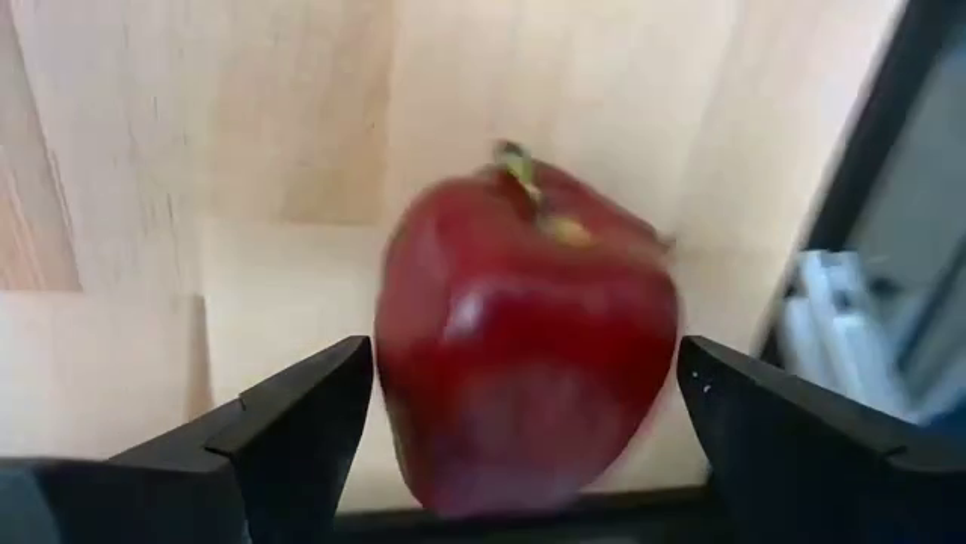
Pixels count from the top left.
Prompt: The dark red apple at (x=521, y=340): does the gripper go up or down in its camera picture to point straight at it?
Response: Up

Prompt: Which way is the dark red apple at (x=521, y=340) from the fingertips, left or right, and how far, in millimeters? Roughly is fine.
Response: Left by 4mm

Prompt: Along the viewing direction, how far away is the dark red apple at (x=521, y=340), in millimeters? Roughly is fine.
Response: 86mm

